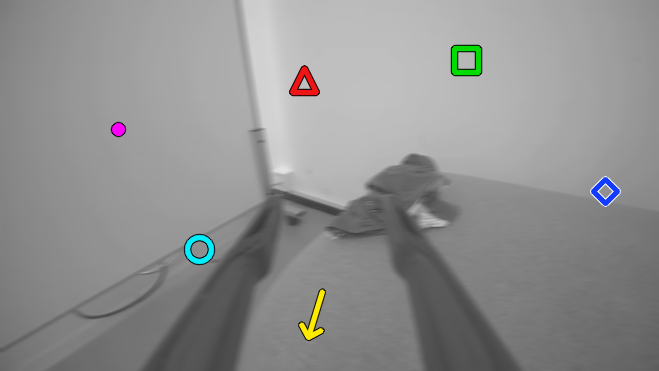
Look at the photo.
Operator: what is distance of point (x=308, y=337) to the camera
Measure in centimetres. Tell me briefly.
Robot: Looks like 25.4 cm.
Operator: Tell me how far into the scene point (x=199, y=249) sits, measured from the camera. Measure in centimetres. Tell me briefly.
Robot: Depth: 86.8 cm.
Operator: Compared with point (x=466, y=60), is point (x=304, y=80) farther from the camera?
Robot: Yes.
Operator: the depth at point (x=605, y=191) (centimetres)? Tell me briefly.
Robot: 52.3 cm from the camera.
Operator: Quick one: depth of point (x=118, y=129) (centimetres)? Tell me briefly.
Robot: I'd say 57.2 cm.
